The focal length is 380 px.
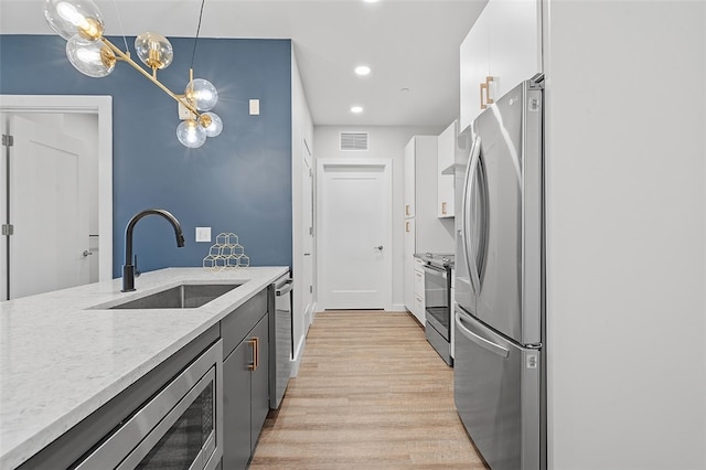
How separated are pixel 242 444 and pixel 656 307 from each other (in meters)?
1.72

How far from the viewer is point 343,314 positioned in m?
5.16

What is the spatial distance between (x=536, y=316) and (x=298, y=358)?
218 centimetres

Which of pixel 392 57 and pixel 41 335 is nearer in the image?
pixel 41 335

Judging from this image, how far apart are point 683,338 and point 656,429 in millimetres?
355

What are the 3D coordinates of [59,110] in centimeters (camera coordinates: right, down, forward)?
(-223, -94, 285)

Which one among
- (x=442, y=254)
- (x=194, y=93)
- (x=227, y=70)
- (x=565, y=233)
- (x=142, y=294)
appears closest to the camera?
(x=565, y=233)

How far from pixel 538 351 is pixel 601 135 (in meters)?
0.84

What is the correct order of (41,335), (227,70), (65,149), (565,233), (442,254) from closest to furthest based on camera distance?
(41,335), (565,233), (227,70), (65,149), (442,254)

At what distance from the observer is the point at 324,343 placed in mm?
3842

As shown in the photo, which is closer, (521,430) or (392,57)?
(521,430)

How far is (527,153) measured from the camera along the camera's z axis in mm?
1417

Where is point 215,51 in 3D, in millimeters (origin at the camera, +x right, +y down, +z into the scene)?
(-1054, -1410, 2881)

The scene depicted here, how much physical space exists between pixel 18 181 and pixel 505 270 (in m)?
3.66

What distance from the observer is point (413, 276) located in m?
4.88

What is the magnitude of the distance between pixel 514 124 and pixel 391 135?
13.3 feet

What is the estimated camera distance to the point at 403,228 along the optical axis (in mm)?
5418

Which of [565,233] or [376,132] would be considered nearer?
[565,233]

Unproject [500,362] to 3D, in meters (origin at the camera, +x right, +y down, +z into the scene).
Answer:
(0.62, 0.54, 1.59)

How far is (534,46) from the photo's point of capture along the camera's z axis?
4.73 ft

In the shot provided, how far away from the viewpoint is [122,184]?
9.34 ft

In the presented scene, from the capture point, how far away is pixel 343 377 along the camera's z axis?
294cm

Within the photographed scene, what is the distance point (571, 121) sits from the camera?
1385 millimetres
